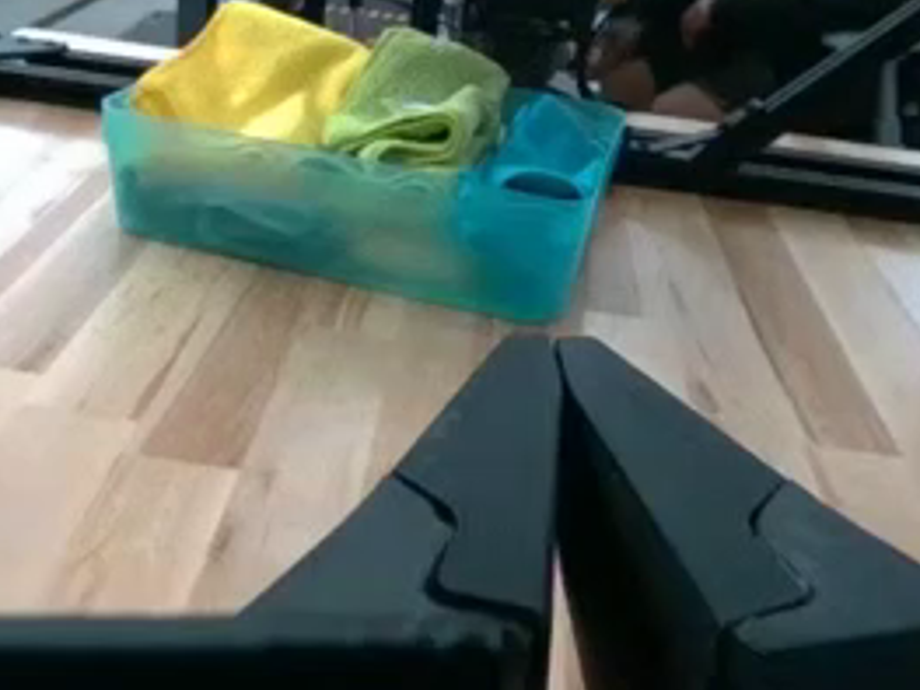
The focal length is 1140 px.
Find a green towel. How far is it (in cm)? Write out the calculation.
Location: (414, 117)
Opposite edges: (352, 84), (500, 126)
Apparent size = sqrt((500 - 352)^2 + (126 - 84)^2) = 154 px
Real size: about 8.6 cm
Distance = focal length * real size / apparent size = 1140 * 8.6 / 154 = 63.7 cm
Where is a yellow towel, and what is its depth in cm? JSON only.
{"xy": [260, 75], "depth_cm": 64.7}
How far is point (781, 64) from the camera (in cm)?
77.7
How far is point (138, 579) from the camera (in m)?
0.349
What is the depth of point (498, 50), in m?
0.722
